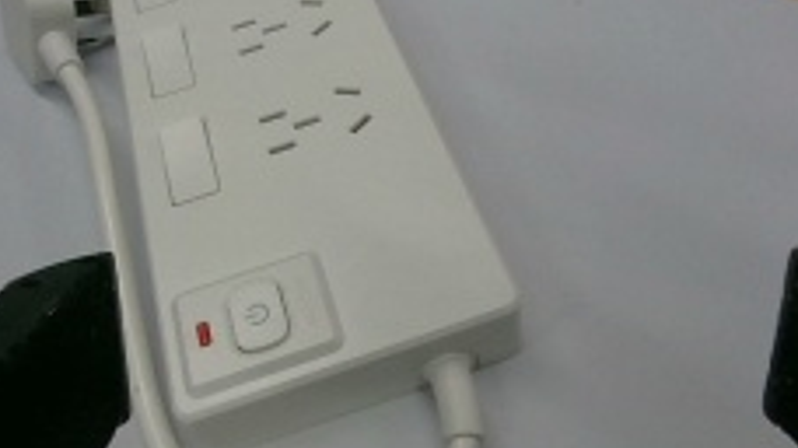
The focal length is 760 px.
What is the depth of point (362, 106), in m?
0.219
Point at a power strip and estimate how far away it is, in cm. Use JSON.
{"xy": [323, 267], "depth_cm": 19.0}
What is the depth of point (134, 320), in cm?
20.5
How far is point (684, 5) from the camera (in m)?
0.261
